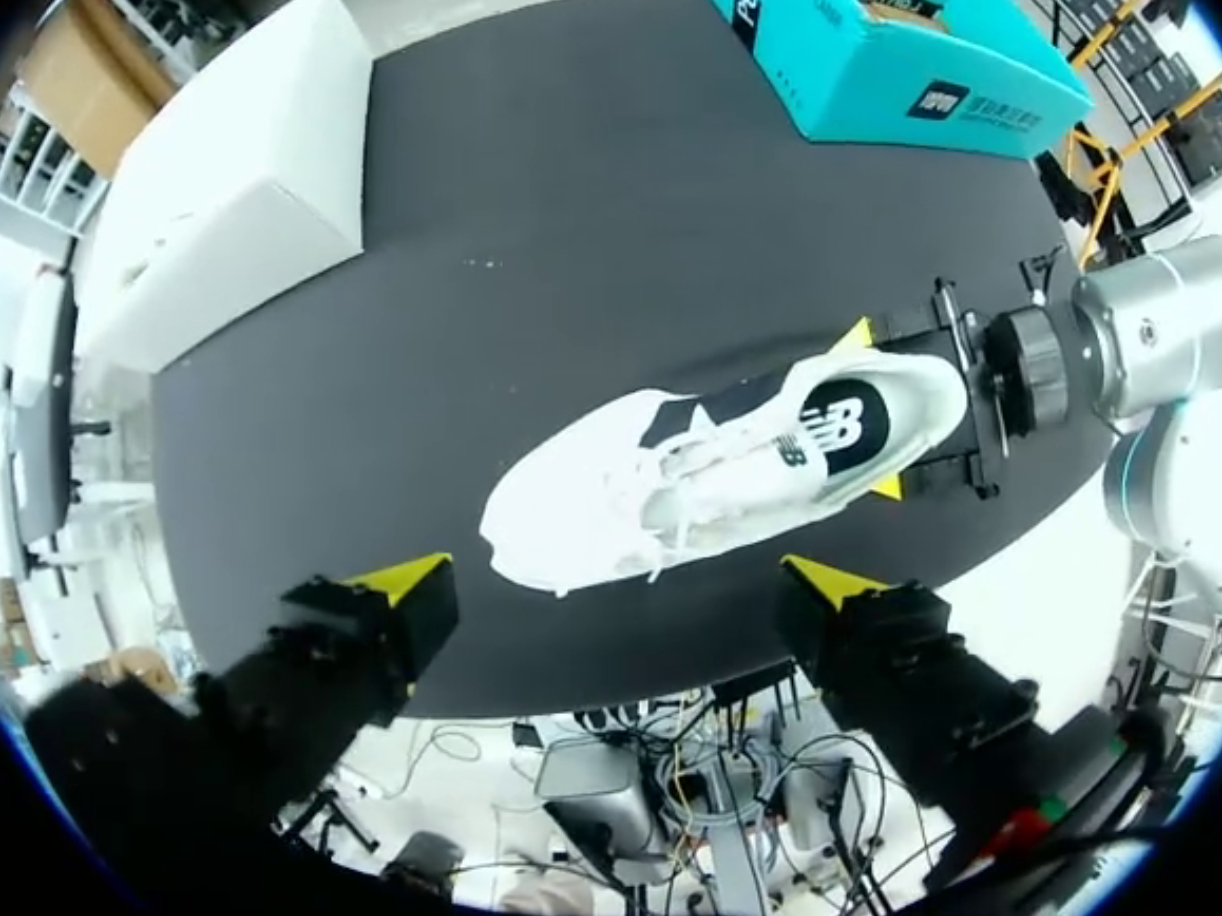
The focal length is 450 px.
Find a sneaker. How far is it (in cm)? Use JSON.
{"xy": [644, 492], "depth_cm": 22.4}
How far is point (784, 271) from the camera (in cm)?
30.9
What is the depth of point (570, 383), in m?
0.307
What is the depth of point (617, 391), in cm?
30.5
